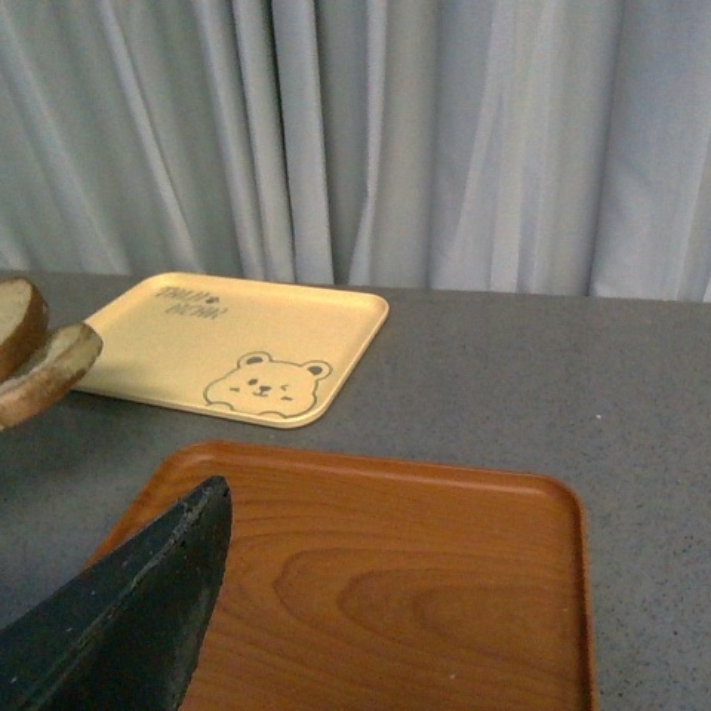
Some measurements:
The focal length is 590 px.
Q: Side offset from my fingertips to the slice near (57, 366) (inches)? Count right as positive.
A: -8.8
Q: Project the fingertip-to-slice near (57, 366) vector onto the approach axis: how long is it (inches)?
A: 8.5
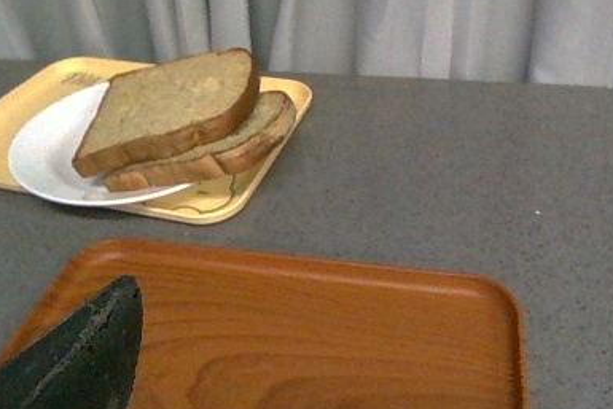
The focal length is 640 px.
Q: Side offset from my fingertips to the slice near (163, 110) (inches)? Positive means right.
A: -6.1
Q: Project the fingertip-to-slice near (163, 110) vector onto the approach axis: how long is it (inches)?
A: 14.2
